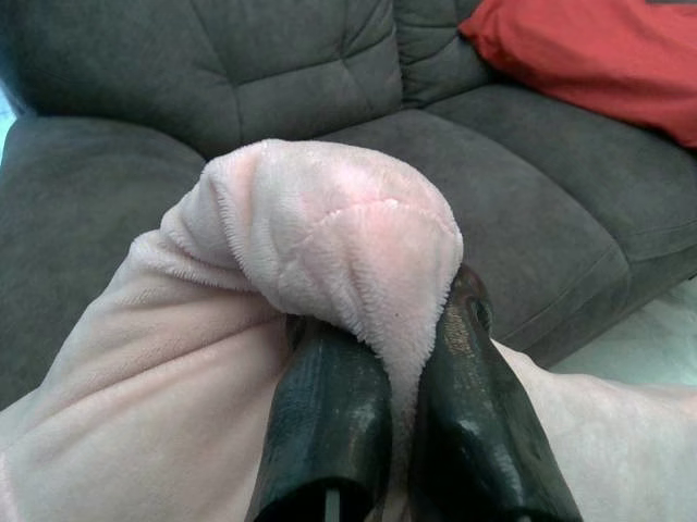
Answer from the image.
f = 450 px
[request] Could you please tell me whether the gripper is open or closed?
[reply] Closed on some fabric
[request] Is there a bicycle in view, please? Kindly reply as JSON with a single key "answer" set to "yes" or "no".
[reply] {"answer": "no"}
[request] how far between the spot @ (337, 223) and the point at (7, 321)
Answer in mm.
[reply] Around 404 mm.
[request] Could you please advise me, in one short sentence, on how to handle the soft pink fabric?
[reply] Please grip a fold of it firmly and lift slowly so it doesn't slip or snag.
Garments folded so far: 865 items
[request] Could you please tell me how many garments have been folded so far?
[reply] So far, 865 items have been folded.
